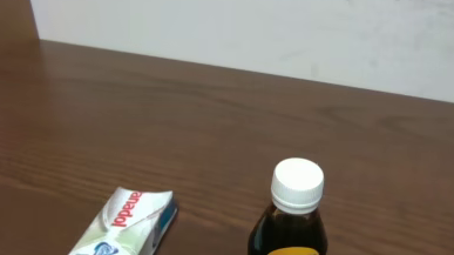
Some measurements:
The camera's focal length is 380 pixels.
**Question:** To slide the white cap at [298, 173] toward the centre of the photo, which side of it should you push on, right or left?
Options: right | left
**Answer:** right

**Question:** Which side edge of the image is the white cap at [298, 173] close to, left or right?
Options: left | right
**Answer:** right

